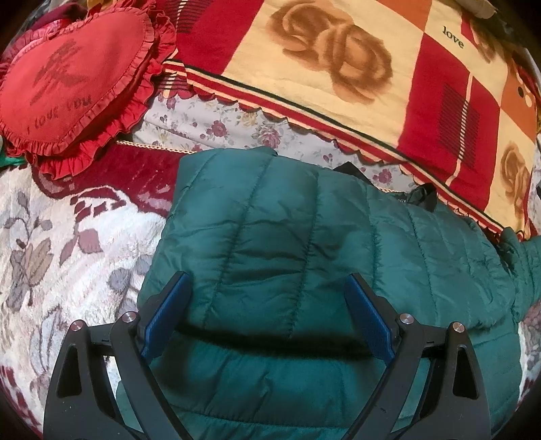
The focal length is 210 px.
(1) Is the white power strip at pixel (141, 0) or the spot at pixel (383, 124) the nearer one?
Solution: I don't see the white power strip anywhere in the frame.
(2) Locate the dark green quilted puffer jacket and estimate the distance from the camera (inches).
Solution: (304, 243), 5 inches
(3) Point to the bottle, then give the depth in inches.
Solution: The camera can't see the bottle from here.
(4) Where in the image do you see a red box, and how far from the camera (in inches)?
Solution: I can't answer that: there isn't a red box in the photo.
